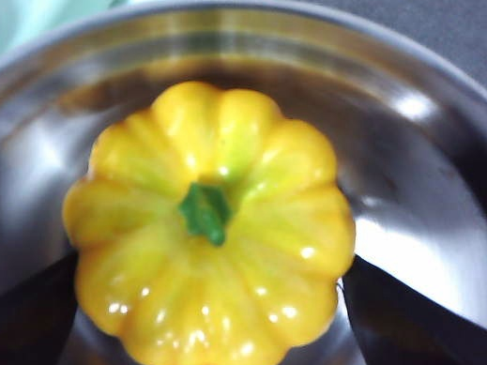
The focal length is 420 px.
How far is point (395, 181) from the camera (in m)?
0.150
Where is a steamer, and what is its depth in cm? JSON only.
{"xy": [428, 222], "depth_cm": 14.8}
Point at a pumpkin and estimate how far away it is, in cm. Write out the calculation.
Pixel: (207, 232)
Edge pixels: (64, 215), (354, 241)
Span in pixels = √((354 − 64)² + (241 − 215)²) = 291 px
Physical span ≈ 6.7 cm
Depth = focal length × physical span ÷ span in pixels = 420 × 6.7 ÷ 291 = 9.7 cm
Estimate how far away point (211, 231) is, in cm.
8.9
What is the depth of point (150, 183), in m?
0.099
